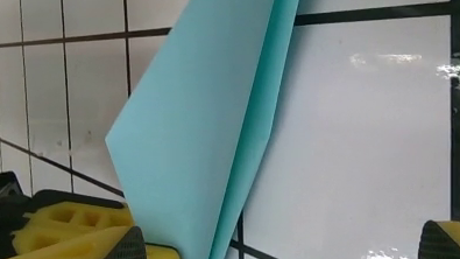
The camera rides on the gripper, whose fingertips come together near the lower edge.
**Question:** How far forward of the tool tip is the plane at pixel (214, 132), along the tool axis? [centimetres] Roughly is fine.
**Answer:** To be level with the plane at pixel (214, 132), the gripper must still advance 8 centimetres.

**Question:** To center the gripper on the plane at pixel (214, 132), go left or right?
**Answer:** For alignment with the plane at pixel (214, 132), the direction of travel is left.

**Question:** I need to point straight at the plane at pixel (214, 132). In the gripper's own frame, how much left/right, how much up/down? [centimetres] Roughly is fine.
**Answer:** In the end effector's frame, pointing the fingers straight at the plane at pixel (214, 132) calls for a shift of 2 centimetres left and 2 centimetres down.

